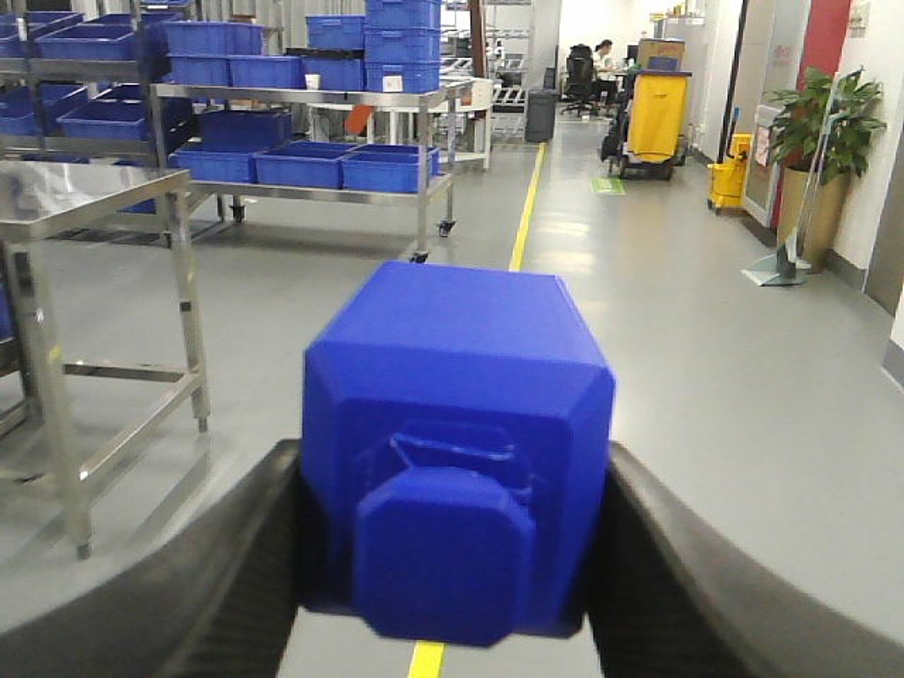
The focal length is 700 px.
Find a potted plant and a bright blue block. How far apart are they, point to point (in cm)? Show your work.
Potted plant: at (836, 170), depth: about 348.3 cm
Bright blue block: at (459, 384), depth: about 10.3 cm
Gap in the image plane: about 201.9 cm
Depth gap = 348.3 - 10.3 = 338.0 cm
Distance = sqrt(gap in the image plane^2 + depth gap^2) = sqrt(201.9^2 + 338.0^2) = 393.7 cm
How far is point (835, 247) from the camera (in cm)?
371.9
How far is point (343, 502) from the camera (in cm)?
10.1
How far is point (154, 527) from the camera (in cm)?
169.6
